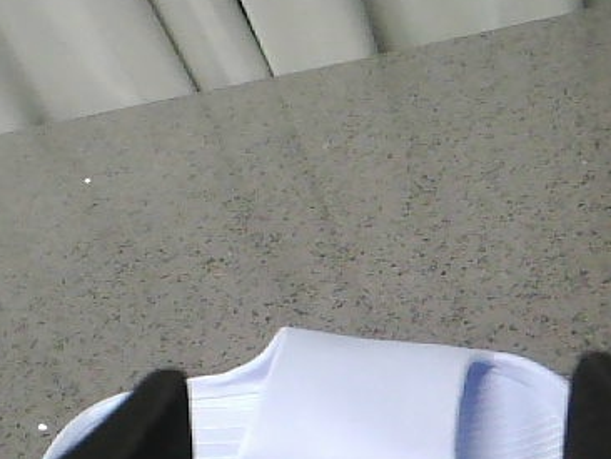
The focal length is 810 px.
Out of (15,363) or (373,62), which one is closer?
(15,363)

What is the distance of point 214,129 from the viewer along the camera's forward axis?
0.658 metres

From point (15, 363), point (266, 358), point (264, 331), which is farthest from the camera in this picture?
point (15, 363)

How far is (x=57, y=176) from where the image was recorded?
0.691 m

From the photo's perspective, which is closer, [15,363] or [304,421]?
[304,421]

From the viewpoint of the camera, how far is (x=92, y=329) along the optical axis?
49.5cm

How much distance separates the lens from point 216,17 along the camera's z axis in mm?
683

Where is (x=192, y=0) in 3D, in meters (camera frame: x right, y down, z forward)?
(-0.093, -0.189, 0.683)

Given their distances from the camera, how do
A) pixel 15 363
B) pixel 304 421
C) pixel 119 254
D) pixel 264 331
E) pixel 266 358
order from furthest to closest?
pixel 119 254
pixel 15 363
pixel 264 331
pixel 266 358
pixel 304 421

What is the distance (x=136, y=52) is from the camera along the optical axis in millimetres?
726

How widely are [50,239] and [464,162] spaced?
30.3 cm

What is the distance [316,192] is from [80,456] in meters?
0.441

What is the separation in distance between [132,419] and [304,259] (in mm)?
376

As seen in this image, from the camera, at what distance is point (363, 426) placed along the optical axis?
0.294m

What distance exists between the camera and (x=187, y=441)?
0.110m

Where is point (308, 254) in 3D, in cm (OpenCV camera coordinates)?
(0.2, 1.5, 47.8)

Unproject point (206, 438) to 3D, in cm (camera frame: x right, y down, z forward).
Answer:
(-4.1, 8.7, 35.2)

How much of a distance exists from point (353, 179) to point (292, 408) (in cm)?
24.8

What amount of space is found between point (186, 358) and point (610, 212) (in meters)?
0.235

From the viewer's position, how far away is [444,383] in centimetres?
30.6

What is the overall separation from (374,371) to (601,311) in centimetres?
11.7

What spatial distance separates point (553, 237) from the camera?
0.412m

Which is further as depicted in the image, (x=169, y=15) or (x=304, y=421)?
(x=169, y=15)
